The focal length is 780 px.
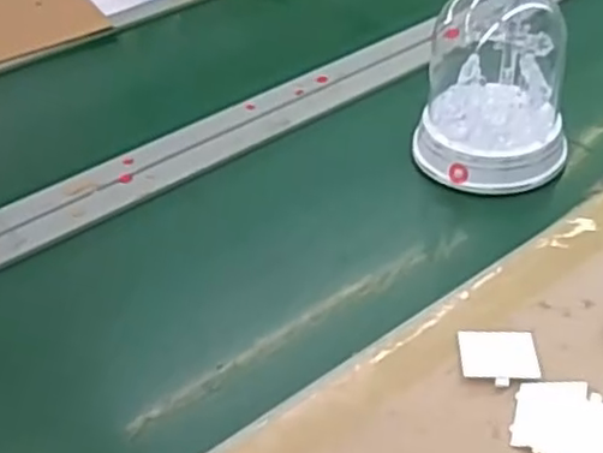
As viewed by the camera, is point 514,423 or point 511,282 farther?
point 511,282

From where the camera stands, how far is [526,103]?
2.540ft

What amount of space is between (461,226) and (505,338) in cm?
24.4

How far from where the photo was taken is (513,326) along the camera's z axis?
631 mm

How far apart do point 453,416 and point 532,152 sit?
1.011 ft

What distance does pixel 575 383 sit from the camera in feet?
1.84

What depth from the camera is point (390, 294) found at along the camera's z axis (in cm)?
84.9

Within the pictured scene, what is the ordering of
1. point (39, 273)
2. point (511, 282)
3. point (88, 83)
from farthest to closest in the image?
point (88, 83)
point (39, 273)
point (511, 282)

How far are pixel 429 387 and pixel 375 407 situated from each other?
4.4cm

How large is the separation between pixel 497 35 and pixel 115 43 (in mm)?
578

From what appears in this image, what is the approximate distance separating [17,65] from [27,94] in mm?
53

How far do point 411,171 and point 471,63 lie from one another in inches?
5.17

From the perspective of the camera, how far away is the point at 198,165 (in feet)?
2.78

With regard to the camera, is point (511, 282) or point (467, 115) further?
point (467, 115)

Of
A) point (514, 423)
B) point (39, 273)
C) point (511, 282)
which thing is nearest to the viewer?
point (514, 423)

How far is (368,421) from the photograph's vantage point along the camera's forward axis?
1.852ft

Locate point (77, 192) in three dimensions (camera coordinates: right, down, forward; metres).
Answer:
(-0.233, -0.035, 0.816)

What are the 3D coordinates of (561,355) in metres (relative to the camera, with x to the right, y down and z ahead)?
(0.201, 0.099, 0.604)

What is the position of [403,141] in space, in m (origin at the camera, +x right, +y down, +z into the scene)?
(0.111, -0.093, 0.848)

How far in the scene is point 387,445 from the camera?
0.55 m

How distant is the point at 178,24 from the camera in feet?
3.92

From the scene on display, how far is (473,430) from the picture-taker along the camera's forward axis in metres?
0.56
